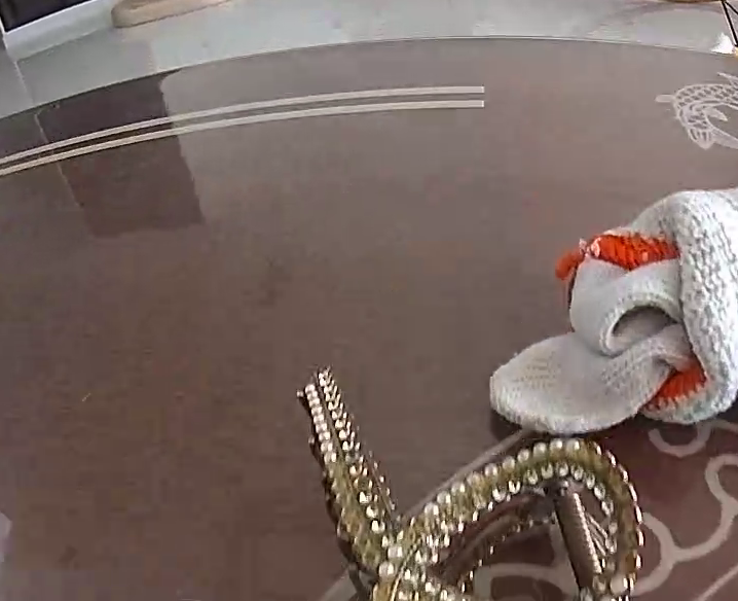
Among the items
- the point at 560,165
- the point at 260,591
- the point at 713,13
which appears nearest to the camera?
the point at 260,591

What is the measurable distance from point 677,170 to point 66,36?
3122mm

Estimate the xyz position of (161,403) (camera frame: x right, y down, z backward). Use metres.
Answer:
(-0.054, 0.024, -0.155)

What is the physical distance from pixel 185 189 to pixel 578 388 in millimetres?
164

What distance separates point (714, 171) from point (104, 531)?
0.214 meters

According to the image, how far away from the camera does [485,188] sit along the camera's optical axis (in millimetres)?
197

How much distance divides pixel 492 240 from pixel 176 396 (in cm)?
9.6

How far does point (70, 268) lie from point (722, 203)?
20.0 cm

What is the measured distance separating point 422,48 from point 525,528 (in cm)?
23.8

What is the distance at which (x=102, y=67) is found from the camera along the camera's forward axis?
202.5 cm

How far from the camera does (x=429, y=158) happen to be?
0.700ft

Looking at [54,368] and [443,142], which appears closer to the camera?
[54,368]

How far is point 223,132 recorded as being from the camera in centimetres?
25.4

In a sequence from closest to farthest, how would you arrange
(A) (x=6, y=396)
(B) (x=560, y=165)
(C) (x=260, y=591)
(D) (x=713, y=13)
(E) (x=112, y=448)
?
(C) (x=260, y=591), (E) (x=112, y=448), (A) (x=6, y=396), (B) (x=560, y=165), (D) (x=713, y=13)

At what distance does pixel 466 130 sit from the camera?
0.737 ft

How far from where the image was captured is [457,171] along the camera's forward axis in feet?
0.674

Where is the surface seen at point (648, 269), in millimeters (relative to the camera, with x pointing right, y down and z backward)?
(52, -7, -111)

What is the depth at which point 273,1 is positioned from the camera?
6.901ft

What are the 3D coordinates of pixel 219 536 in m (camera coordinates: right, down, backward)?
(-0.033, 0.048, -0.126)

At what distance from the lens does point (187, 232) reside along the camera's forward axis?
206 mm

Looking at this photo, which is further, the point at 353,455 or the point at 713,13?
the point at 713,13

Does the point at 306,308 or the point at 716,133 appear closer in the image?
the point at 306,308

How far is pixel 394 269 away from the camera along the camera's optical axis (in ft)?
0.576
